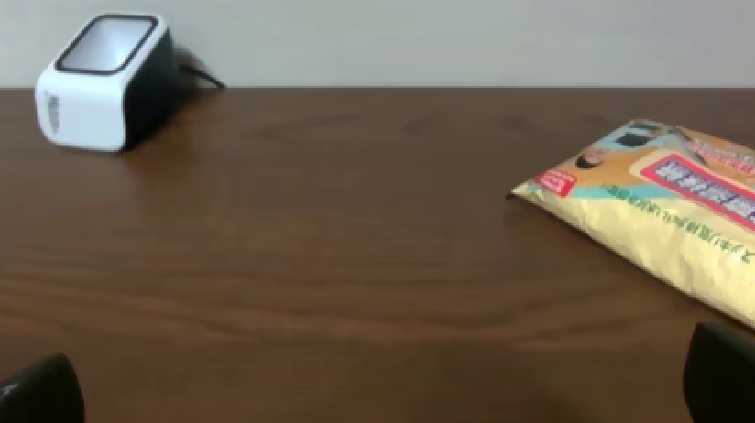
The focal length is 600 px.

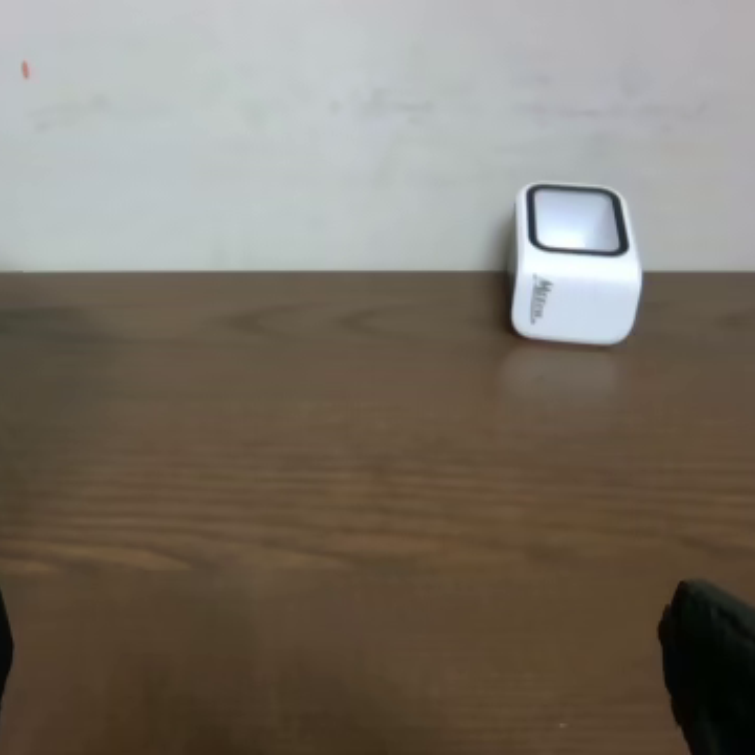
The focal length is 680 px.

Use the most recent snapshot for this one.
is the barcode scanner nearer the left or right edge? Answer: Right
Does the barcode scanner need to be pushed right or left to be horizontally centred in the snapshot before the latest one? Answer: Right
